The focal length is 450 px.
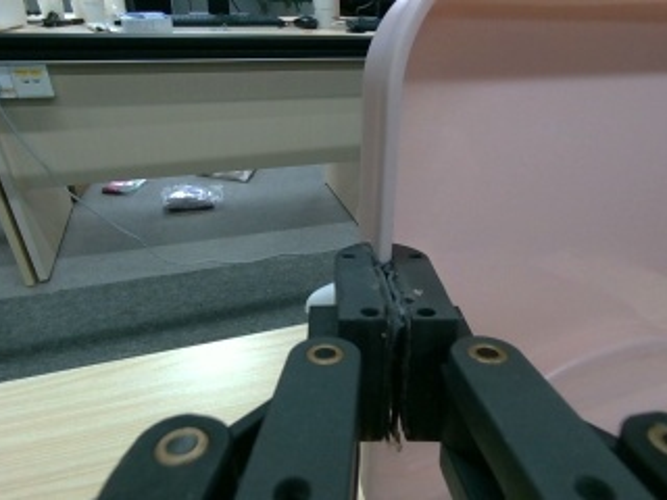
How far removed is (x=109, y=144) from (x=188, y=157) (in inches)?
8.91

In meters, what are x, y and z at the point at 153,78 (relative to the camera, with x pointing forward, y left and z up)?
(1.285, 0.509, 0.487)

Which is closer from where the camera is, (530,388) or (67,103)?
(530,388)

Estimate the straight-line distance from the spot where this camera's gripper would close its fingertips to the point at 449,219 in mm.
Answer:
62

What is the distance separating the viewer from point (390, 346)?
0.082m

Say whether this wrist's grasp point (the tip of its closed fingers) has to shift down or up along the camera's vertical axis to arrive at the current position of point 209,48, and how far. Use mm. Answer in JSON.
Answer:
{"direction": "up", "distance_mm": 393}

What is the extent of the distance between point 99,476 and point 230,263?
53.46 inches

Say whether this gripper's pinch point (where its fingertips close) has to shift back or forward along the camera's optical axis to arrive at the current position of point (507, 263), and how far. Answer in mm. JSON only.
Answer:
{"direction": "forward", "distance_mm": 63}

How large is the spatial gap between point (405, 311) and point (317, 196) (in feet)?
6.742

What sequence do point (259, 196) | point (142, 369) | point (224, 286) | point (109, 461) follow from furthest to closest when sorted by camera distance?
point (259, 196), point (224, 286), point (142, 369), point (109, 461)

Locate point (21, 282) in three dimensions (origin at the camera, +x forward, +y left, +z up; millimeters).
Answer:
(1488, 1019, -106)

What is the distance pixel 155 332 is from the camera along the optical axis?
1.314m

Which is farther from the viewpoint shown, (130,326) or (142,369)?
(130,326)

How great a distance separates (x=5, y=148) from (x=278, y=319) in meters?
0.908

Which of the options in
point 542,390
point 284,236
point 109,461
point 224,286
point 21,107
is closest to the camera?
point 542,390

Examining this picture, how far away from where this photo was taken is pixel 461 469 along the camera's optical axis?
70 millimetres

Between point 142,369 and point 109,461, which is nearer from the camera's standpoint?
point 109,461

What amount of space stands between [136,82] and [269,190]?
92.3cm

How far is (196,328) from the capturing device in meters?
1.338

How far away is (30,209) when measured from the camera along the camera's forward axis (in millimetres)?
1428

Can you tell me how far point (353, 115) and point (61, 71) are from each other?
0.848 m

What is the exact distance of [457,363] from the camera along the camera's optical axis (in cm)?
6.9

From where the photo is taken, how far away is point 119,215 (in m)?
1.890

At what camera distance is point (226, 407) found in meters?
0.341

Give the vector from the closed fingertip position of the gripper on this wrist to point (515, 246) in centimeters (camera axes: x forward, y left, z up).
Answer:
(6.3, -6.0, 0.9)

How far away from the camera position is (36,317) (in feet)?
4.414

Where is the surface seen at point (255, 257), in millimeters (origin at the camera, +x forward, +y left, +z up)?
(1661, 284, -27)
